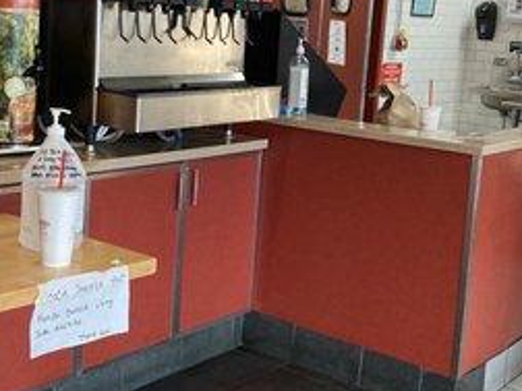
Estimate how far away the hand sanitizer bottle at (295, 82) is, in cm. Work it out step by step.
Opposite edges: (301, 38), (294, 116)
Actual size ≈ 32.9 cm
Apparent size = √((301 − 294)² + (116 − 38)²) = 78 px
Focal length ≈ 900 px
Depth = focal length × actual size ÷ apparent size = 900 × 32.9 ÷ 78 = 379.6 cm
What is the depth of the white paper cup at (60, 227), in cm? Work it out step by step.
Opposite edges: (60, 186), (60, 269)
Actual size ≈ 19.3 cm
Apparent size = 269 − 186 = 83 px
Depth = focal length × actual size ÷ apparent size = 900 × 19.3 ÷ 83 = 209.3 cm
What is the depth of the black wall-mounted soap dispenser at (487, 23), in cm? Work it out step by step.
Opposite edges: (486, 1), (486, 41)
Actual size ≈ 29.4 cm
Apparent size = 41 − 1 = 40 px
Depth = focal length × actual size ÷ apparent size = 900 × 29.4 ÷ 40 = 661.5 cm
